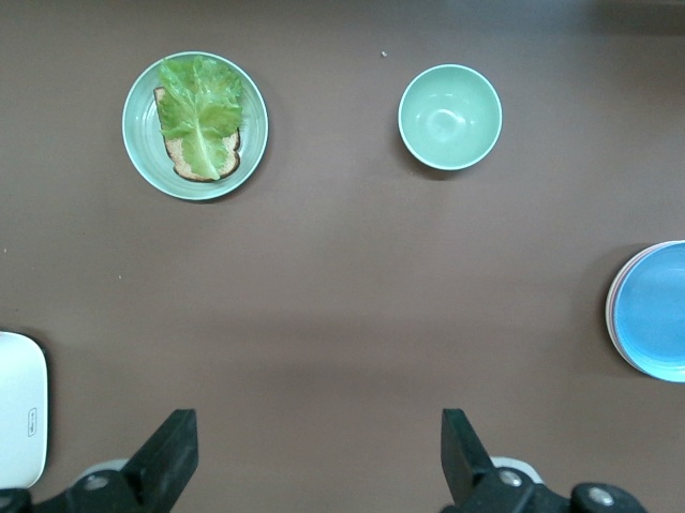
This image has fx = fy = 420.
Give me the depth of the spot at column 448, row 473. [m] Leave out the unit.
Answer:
0.137
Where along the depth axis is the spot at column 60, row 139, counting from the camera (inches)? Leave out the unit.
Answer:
23.4
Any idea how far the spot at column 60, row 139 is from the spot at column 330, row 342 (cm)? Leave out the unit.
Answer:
48.3
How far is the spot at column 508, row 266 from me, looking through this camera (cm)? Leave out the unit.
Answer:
59.5
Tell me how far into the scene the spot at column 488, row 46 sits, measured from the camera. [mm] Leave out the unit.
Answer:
580
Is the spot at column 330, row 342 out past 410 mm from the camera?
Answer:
yep
